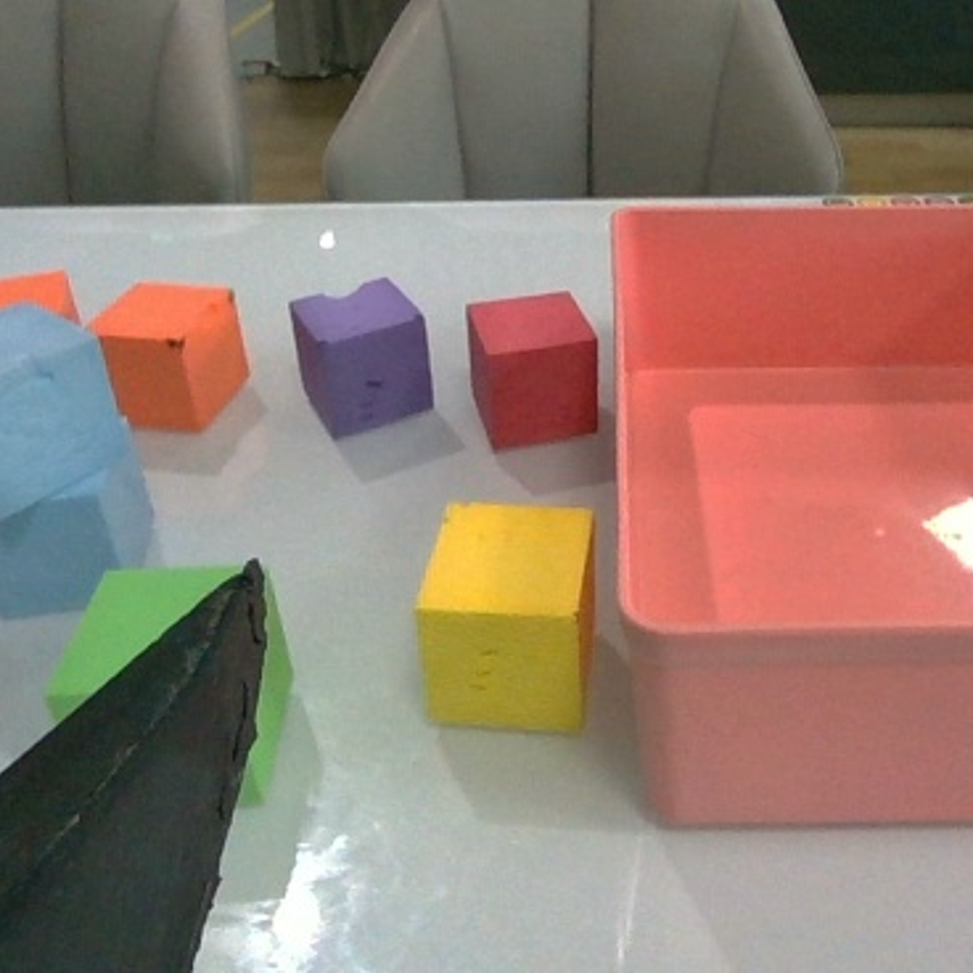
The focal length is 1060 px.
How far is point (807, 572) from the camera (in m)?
0.482
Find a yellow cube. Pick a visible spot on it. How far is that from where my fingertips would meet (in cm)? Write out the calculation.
Where the fingertips would meet: pixel (656, 588), depth ≈ 10.0 cm
Yellow cube: pixel (511, 612), depth ≈ 37.7 cm
Forward = object depth - fingertip depth = 37.7 - 10.0 = 27.7 cm
Right of the fingertips ≈ -3.0 cm
Down from the fingertips ≈ 7.1 cm
Distance = √(forward² + right² + down²) = √(27.7² + (-3.0)² + 7.1²) = 28.8 cm
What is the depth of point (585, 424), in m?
0.577
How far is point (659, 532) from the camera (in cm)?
50.9
